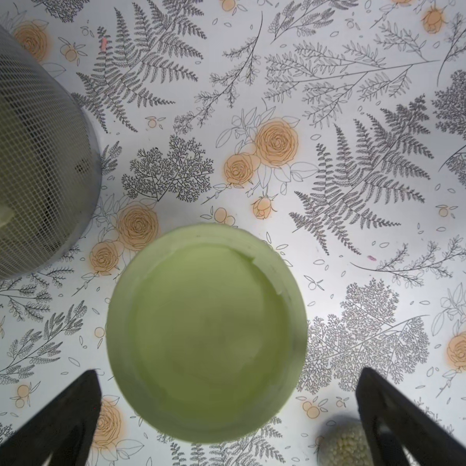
- Can I get the width of the round lime-green lid, in cm? Return JSON.
- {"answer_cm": 7.9}
